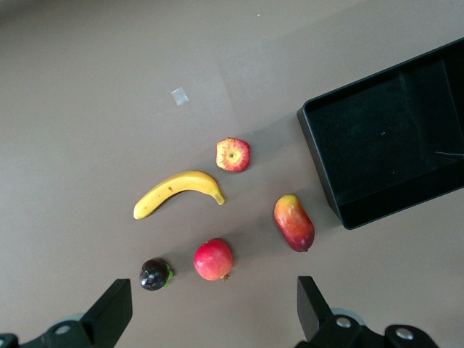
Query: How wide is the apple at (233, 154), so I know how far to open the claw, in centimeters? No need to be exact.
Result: Around 6 centimeters.
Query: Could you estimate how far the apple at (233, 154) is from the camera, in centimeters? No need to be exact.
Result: Around 52 centimeters.
